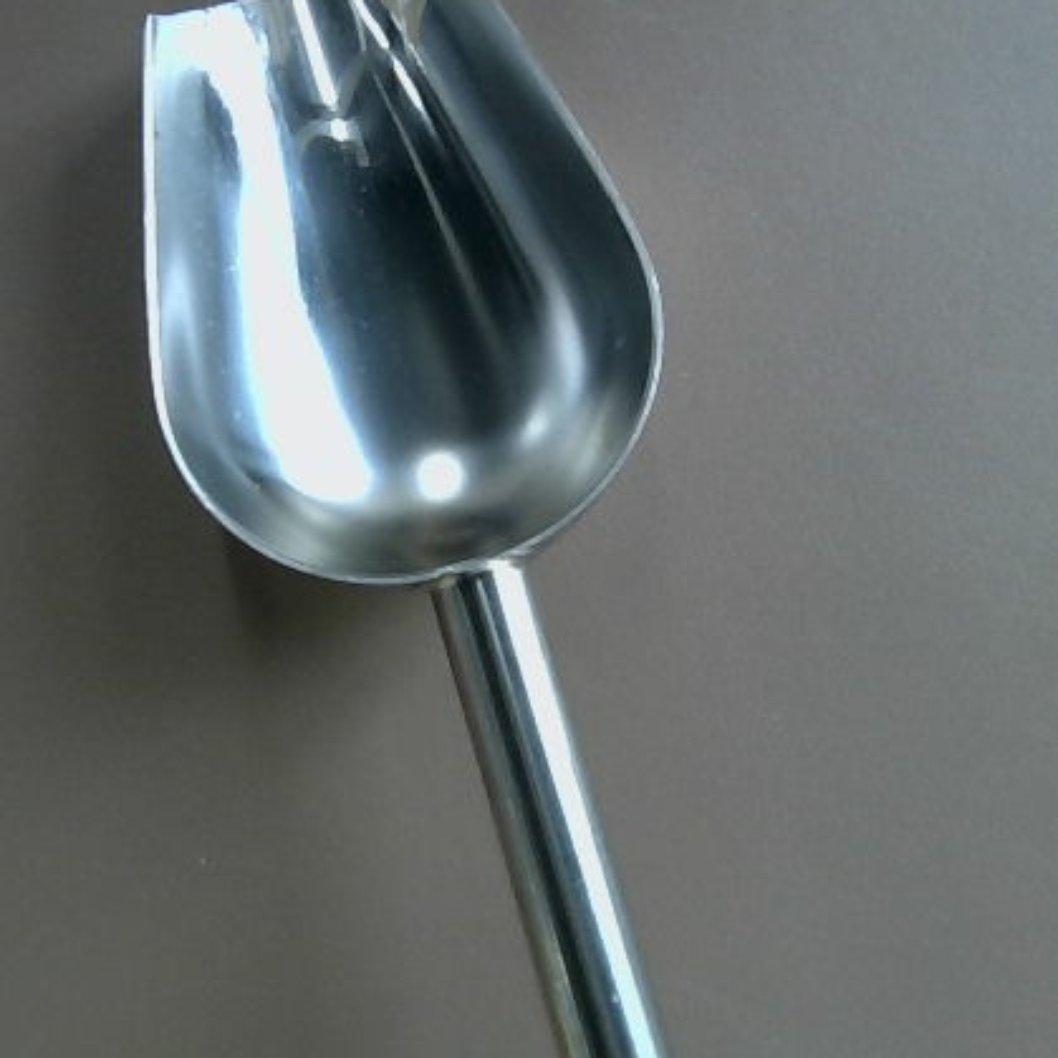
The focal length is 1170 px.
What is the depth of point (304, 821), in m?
0.253
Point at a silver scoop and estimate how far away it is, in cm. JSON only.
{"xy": [407, 321], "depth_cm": 24.4}
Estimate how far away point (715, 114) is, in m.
0.263
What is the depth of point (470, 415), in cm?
23.7
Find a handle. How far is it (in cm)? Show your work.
Position in the image: (571, 902)
Endpoints: (500, 835), (592, 807)
Size in pixels = √((592 - 500)² + (835 - 807)²) = 96 px
Physical size ≈ 1.7 cm
Depth = focal length · physical size / size in pixels = 1170 · 1.7 / 96 = 20.7 cm
